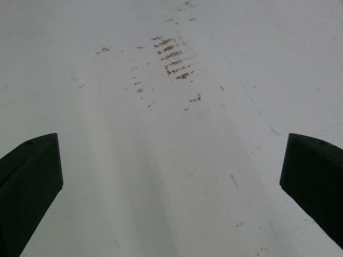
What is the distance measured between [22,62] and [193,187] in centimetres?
24.8

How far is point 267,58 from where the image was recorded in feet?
0.989

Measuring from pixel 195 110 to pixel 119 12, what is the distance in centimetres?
17.7

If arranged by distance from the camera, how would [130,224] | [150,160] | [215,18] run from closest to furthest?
1. [130,224]
2. [150,160]
3. [215,18]

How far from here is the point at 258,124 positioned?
0.864ft

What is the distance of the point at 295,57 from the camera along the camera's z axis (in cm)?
30.6

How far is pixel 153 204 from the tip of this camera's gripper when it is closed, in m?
0.126

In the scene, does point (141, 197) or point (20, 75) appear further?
point (20, 75)

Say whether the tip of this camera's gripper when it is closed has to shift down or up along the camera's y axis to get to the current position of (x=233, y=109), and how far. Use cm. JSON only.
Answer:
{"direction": "up", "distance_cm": 2.7}

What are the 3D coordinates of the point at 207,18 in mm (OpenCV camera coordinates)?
(48, -149, 320)

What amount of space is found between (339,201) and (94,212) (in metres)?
0.190

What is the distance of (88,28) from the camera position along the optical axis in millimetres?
296

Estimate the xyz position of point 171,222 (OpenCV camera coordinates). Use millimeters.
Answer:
(-1, 86, 215)

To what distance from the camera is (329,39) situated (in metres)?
0.323

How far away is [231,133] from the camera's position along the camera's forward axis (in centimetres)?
25.6

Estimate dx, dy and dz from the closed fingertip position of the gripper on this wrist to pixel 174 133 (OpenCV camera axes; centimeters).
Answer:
(0.5, -0.1, 13.7)

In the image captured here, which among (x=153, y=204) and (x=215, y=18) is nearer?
(x=153, y=204)

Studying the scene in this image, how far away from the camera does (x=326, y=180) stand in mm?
80

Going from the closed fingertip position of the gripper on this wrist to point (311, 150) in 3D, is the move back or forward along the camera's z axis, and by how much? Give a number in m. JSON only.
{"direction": "back", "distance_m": 0.028}

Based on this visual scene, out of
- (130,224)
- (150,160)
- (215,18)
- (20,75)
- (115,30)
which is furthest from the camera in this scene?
(215,18)

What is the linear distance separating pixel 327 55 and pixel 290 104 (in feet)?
0.309

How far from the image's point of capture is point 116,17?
1.008ft

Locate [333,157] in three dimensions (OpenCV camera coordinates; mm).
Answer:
(51, 9, 78)

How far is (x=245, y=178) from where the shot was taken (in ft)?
0.782

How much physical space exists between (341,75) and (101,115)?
0.952 ft

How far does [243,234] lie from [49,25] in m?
0.332

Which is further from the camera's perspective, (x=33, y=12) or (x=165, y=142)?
(x=33, y=12)
